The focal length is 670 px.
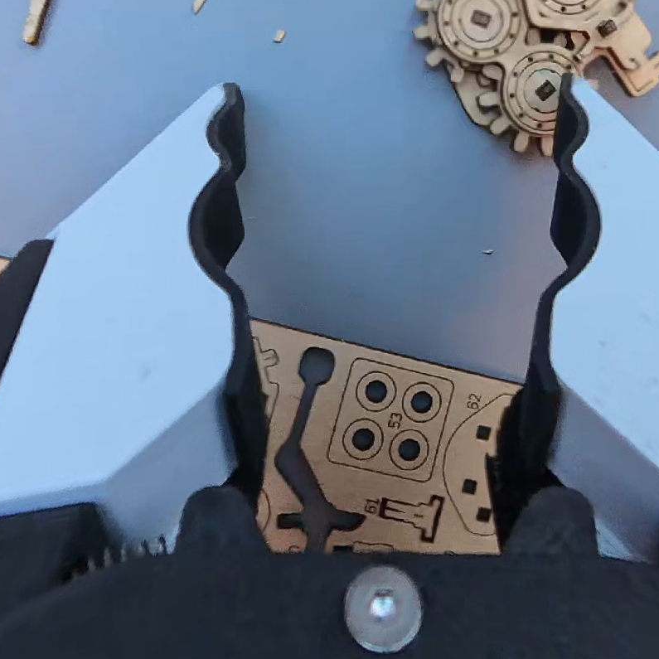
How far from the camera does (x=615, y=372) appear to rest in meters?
0.073

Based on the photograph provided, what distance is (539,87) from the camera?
0.141 meters

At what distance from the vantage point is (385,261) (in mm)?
159

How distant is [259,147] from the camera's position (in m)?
0.152

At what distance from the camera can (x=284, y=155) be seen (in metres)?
0.153

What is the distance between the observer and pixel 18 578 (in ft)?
0.220

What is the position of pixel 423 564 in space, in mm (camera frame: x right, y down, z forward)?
(8, 17, 59)

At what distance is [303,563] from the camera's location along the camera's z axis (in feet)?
0.200

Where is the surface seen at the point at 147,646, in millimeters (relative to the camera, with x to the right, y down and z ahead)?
(-12, 21, 58)

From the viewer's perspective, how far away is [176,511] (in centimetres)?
7.9

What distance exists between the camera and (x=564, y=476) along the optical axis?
78mm
